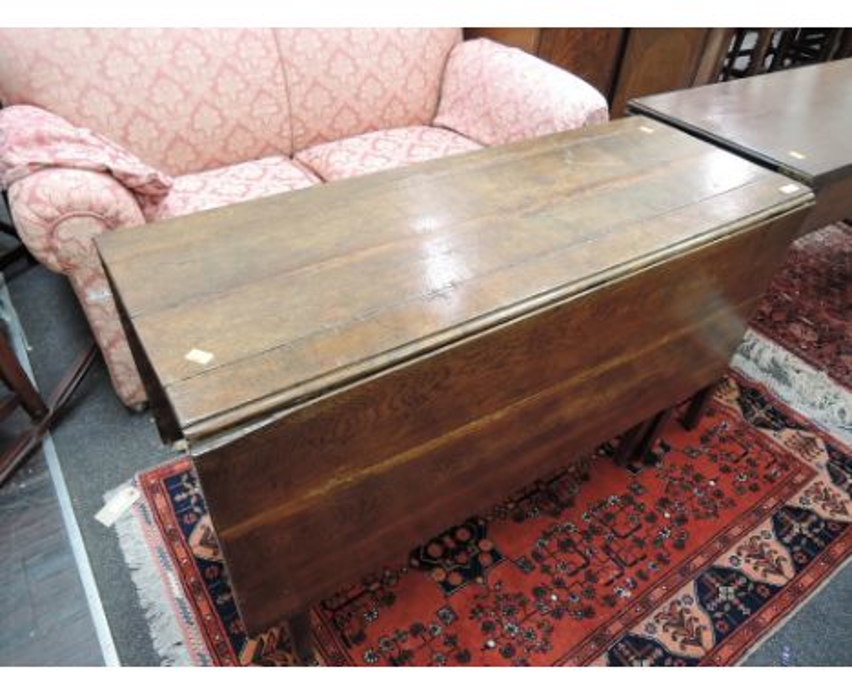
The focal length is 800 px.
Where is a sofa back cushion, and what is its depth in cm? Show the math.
Location: (361, 79)
Edges: (290, 92), (445, 62)
Size in the image = sqrt((445 - 290)^2 + (92 - 62)^2) = 158 px
True size: about 46.1 cm
Depth = focal length * true size / size in the image = 800 * 46.1 / 158 = 233.4 cm
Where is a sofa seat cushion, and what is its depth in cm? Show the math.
Location: (383, 152)
Edges: (297, 161), (476, 143)
Size in the image = sqrt((476 - 297)^2 + (161 - 143)^2) = 180 px
True size: about 51.0 cm
Depth = focal length * true size / size in the image = 800 * 51.0 / 180 = 226.7 cm
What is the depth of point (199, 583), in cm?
161.8
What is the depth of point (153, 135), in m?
2.052
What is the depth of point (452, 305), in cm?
124.8
